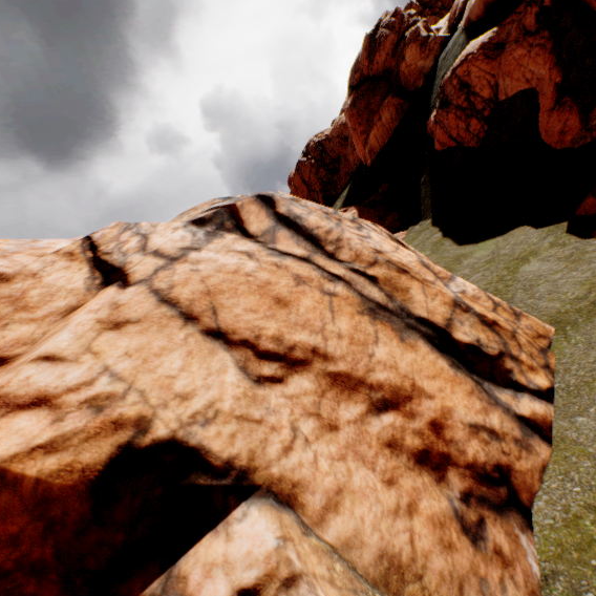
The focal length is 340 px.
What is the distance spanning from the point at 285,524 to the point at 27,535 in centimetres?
217

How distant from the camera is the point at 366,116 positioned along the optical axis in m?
33.8

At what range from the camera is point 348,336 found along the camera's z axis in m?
5.60

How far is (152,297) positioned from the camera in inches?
193

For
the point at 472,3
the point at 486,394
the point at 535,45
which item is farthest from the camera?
the point at 472,3

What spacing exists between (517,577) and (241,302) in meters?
5.19

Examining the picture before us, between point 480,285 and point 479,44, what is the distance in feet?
45.3

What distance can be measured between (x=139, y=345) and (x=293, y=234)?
13.3 ft

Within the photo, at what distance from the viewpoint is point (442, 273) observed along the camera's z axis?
8.24 metres

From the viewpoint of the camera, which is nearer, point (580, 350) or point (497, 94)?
point (580, 350)

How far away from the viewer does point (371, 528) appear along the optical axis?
3.64 m

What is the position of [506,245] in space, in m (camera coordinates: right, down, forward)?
(8.08, -2.04, 12.75)

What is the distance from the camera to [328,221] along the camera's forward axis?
7908 millimetres

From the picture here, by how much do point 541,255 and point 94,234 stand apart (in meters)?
12.6

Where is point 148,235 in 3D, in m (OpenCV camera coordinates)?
(-2.81, -1.17, 6.51)

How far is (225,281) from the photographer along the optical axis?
5489 mm

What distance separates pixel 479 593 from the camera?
3672 mm

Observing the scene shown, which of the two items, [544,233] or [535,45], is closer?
[544,233]

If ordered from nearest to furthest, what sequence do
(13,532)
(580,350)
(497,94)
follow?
1. (13,532)
2. (580,350)
3. (497,94)

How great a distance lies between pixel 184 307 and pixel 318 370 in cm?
214

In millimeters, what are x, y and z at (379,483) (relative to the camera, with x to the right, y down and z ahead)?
(1016, 2310, 4060)

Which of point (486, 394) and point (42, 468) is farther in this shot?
point (486, 394)

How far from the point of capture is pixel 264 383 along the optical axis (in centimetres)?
444
